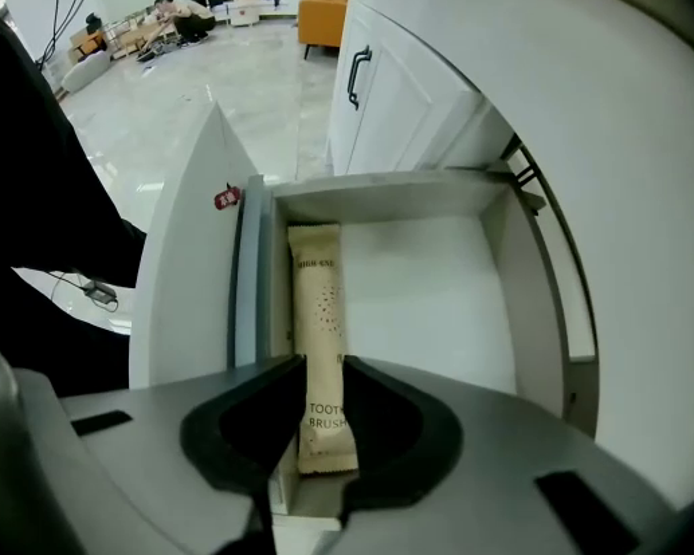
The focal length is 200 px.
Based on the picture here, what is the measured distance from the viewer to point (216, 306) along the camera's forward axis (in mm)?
90

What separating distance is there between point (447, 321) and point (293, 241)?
14.6cm

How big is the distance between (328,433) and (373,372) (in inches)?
3.31

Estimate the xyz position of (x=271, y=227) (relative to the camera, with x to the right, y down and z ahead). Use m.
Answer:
(-0.049, -0.033, 0.124)

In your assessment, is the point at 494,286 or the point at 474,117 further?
the point at 494,286

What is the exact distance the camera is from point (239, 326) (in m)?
0.096

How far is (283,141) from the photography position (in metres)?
0.904

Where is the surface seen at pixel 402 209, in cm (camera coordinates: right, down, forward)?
(4.8, -5.8, 16.8)

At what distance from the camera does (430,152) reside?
0.170 meters

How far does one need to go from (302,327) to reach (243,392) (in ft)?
0.277

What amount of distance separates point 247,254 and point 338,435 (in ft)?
0.450

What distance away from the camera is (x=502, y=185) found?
148 mm

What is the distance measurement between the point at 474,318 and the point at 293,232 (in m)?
0.173

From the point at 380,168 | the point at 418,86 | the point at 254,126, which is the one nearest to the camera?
the point at 418,86

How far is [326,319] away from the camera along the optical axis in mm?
147

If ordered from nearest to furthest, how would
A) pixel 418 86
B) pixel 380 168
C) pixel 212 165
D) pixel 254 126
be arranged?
pixel 212 165 < pixel 418 86 < pixel 380 168 < pixel 254 126

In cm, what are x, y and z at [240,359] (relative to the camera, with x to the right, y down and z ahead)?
(-5.3, 4.4, 9.3)

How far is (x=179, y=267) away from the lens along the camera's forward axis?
2.62 inches

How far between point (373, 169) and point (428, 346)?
0.297 meters

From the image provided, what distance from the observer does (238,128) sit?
2.945 ft

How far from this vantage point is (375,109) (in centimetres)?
27.6

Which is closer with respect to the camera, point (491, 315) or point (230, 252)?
point (230, 252)

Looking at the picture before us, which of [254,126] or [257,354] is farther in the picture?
[254,126]
